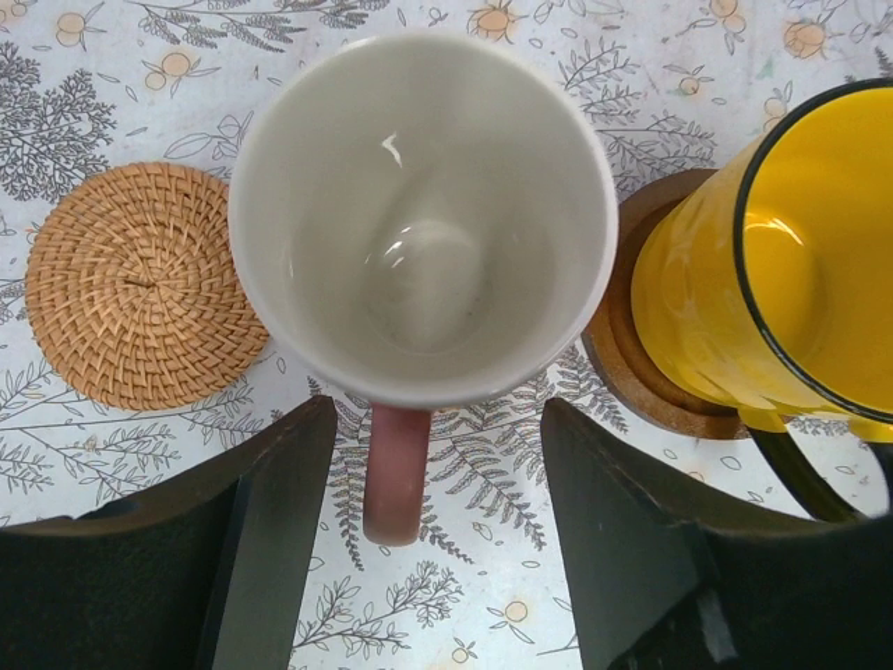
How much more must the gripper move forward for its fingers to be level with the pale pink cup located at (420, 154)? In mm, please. Still 49 mm.
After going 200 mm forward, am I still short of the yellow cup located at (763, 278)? no
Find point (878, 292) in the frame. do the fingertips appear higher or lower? In the frame, the fingertips appear lower than point (878, 292).
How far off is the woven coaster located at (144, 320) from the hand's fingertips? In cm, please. Estimated at 13.5 cm.
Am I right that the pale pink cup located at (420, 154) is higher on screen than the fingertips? Yes.
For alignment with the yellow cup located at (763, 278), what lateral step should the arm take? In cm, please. Should be 12.8 cm to the right.
